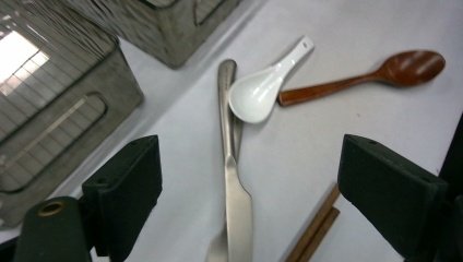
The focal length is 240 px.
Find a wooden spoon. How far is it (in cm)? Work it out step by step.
Location: (411, 68)
Edges: (280, 94), (445, 61)
Size in the image = √((445 - 280)² + (94 - 61)²) = 168 px
Real size ≈ 17.4 cm
Depth = focal length × real size / size in the image = 240 × 17.4 / 168 = 24.9 cm
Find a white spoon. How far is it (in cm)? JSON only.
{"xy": [254, 90], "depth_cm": 22.3}
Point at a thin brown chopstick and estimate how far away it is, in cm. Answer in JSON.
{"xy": [304, 241], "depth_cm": 18.8}
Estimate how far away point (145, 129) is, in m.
0.217
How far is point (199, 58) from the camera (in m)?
0.247
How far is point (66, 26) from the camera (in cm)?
20.8
